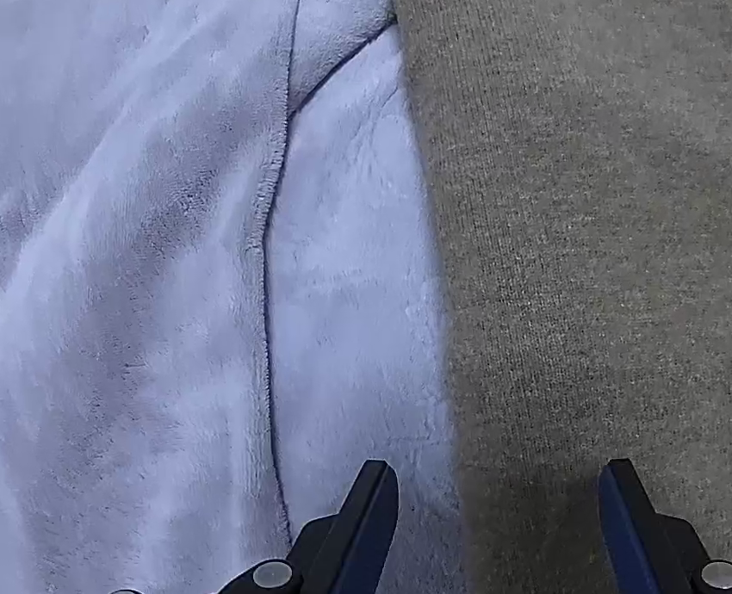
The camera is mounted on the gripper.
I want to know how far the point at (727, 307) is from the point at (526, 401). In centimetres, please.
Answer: 7.2 centimetres.
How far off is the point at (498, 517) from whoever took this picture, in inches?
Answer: 5.2 inches.
